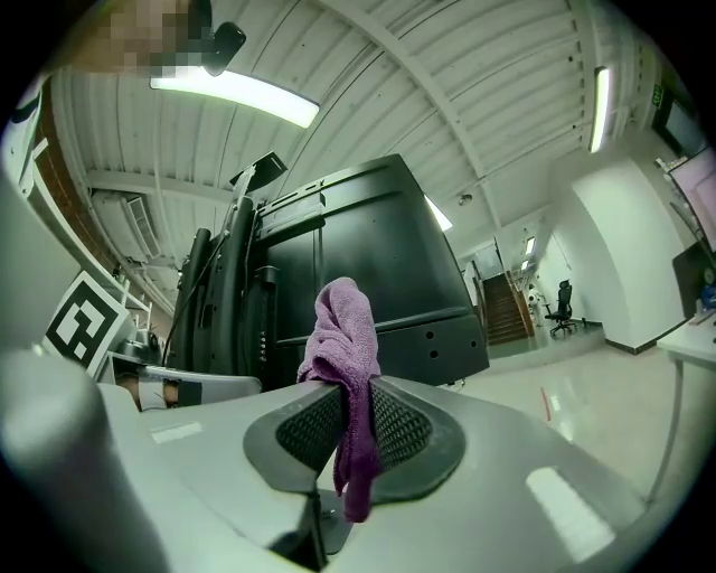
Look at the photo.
Input: Does the camera see the surface at (393, 150) at a greater distance than the surface at (373, 219)?
Output: yes
Input: Does the camera see the surface at (263, 284) at a greater distance than the surface at (471, 329)?
Output: yes
Input: Does the camera see the surface at (373, 149) at a greater distance than the surface at (501, 379)?
Output: no
